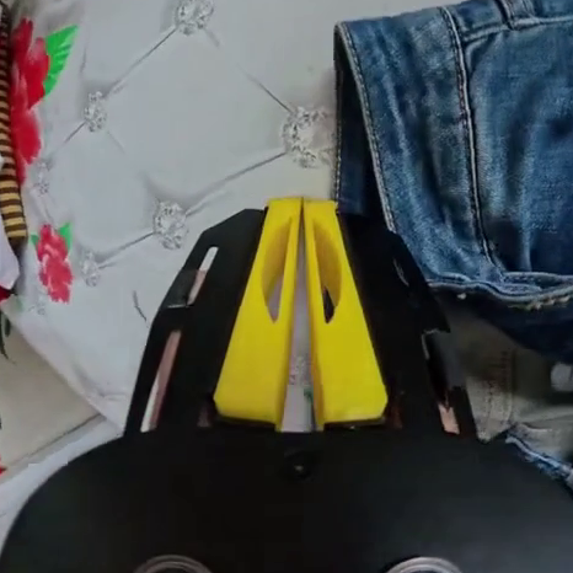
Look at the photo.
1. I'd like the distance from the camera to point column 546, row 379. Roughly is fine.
14 cm.
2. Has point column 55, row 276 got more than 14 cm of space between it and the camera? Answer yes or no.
Yes.
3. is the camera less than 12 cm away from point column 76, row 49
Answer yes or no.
No.
